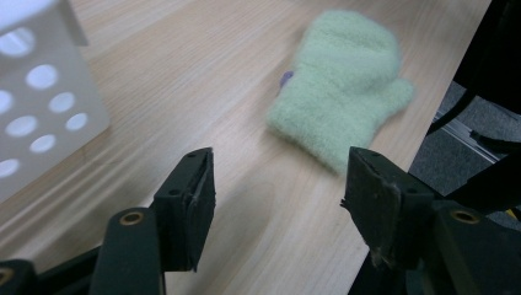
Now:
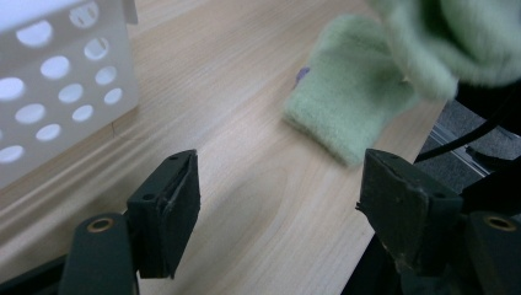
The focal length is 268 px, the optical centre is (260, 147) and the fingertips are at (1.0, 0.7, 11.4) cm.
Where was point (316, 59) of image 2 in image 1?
[300, 61]
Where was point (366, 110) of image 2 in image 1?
[356, 114]
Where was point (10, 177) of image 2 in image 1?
out of view
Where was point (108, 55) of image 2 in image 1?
[60, 82]
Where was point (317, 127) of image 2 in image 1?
[303, 136]
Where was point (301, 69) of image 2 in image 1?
[285, 73]
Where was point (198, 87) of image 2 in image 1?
[175, 101]
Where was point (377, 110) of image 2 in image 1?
[368, 113]
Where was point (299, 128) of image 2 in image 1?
[285, 138]
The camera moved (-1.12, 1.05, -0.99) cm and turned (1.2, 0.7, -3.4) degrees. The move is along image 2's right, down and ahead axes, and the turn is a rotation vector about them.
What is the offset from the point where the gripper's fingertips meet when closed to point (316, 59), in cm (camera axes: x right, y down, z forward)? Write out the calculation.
In image 1: (300, 61)
Lens distortion: small
With the camera's turn undone = (300, 61) rotated by (-1.2, -0.7, 3.4) degrees = (301, 70)
Parallax in x = 301 − 316 = -15 px
Pixels from centre = 301 − 260 = 41 px
Depth = (focal length × move right − pixels from centre × move ahead) ÷ parallax = (268 × (-1.12) − 41 × (-0.99)) ÷ (-15) = (-300.16 − (-40.59)) ÷ (-15) = -259.57 ÷ (-15) = 17.3 cm
Right of the camera = (x − centre x) × depth ÷ focal length = (316 − 260) × 17.3 ÷ 268 = 3.6 cm
Down from the camera = (y − centre y) × depth ÷ focal length = (59 − 147) × 17.3 ÷ 268 = -5.7 cm
From the fingertips = (right, down, depth) − fingertips = (3.6, -5.7, 17.3) − (1.0, 0.7, 11.4) = (2.6, -6.4, 5.9) cm
Would the fingertips close on that exact spot? no
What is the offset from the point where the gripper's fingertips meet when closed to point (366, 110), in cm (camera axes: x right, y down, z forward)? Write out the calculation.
In image 1: (356, 114)
Lens distortion: small
With the camera's turn undone = (356, 114) rotated by (-1.2, -0.7, 3.4) degrees = (354, 125)
Parallax in y = 125 − 110 = 15 px
Pixels from centre = 125 − 147 = -22 px
Depth = (focal length × move down − pixels from centre × move ahead) ÷ parallax = (268 × 1.05 − (-22) × (-0.99)) ÷ 15 = (281.4 − 21.78) ÷ 15 = 259.62 ÷ 15 = 17.3 cm
Right of the camera = (x − centre x) × depth ÷ focal length = (366 − 260) × 17.3 ÷ 268 = 6.8 cm
Down from the camera = (y − centre y) × depth ÷ focal length = (110 − 147) × 17.3 ÷ 268 = -2.4 cm
From the fingertips = (right, down, depth) − fingertips = (6.8, -2.4, 17.3) − (1.0, 0.7, 11.4) = (5.8, -3.1, 5.9) cm
Would the fingertips close on that exact spot? no
